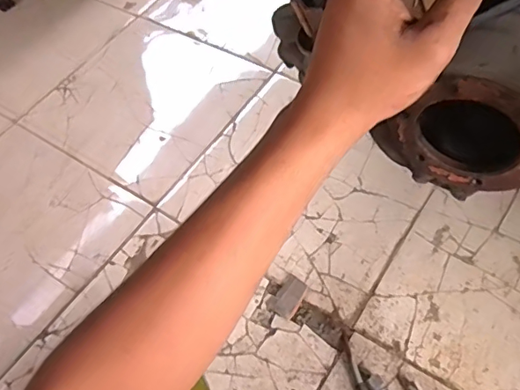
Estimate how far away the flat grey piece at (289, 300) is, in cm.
77.2
